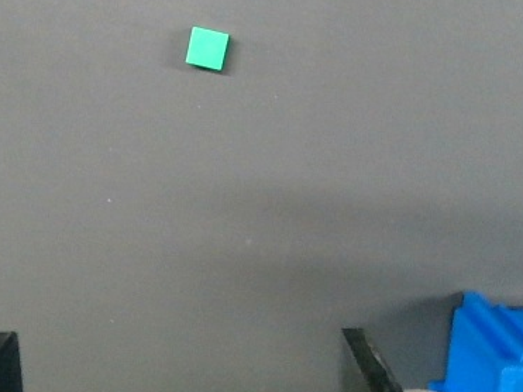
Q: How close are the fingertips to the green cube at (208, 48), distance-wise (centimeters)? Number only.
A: 40.4
